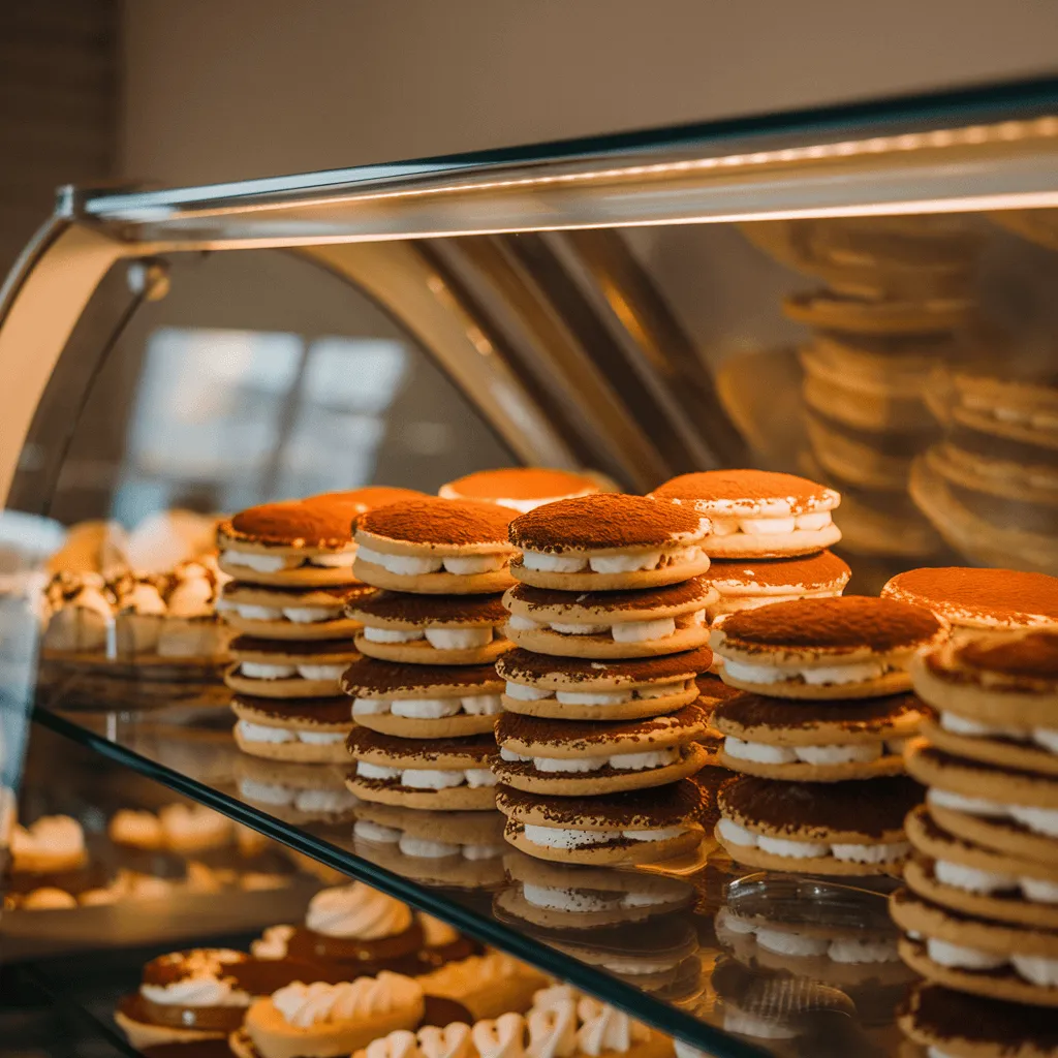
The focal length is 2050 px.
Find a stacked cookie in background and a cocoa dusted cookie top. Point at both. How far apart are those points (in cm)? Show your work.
Stacked cookie in background: pixel (604, 681), depth ≈ 82.4 cm
Cocoa dusted cookie top: pixel (605, 525), depth ≈ 83.6 cm
Difference across the image ≈ 6.3 cm
Depth difference = 83.6 − 82.4 = 1.2 cm
Total distance = √(difference across the image² + depth difference²) = √(6.3² + 1.2²) = 6.4 cm
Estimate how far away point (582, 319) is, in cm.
116.9
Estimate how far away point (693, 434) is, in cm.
108.7
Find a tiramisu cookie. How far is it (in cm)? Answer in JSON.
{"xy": [825, 647], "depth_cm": 76.1}
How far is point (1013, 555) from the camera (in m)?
0.915
